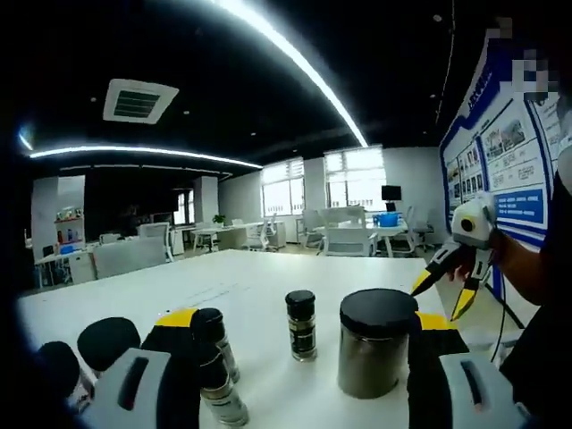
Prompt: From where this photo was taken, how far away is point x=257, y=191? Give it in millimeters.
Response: 5800mm.

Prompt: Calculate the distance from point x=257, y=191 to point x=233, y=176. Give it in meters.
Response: Roughly 1.28m in a straight line.

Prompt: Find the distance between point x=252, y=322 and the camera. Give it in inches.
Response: Maybe 14in.

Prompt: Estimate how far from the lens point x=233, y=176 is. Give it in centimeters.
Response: Approximately 621cm.

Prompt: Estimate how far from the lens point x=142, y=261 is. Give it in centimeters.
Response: Around 75cm.

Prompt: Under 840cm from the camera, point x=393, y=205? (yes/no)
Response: yes

